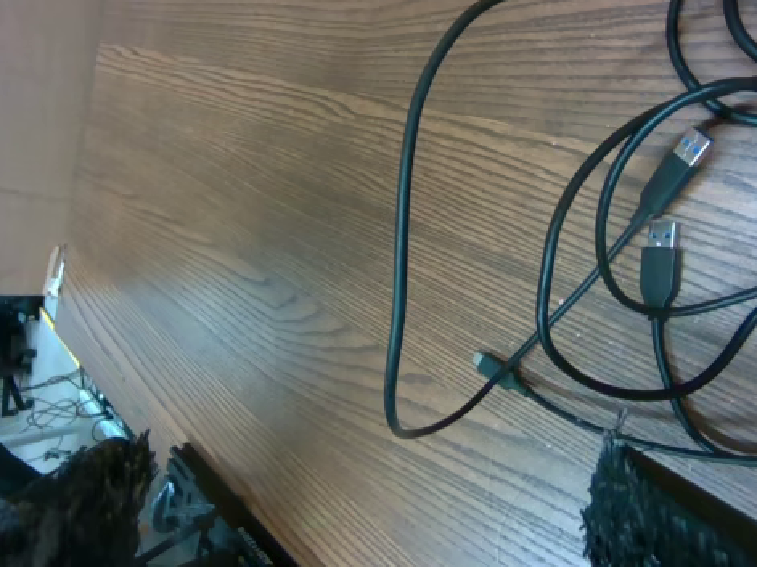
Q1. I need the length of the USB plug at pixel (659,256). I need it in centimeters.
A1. 4.2

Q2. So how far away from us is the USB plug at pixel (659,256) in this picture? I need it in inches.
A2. 9.8

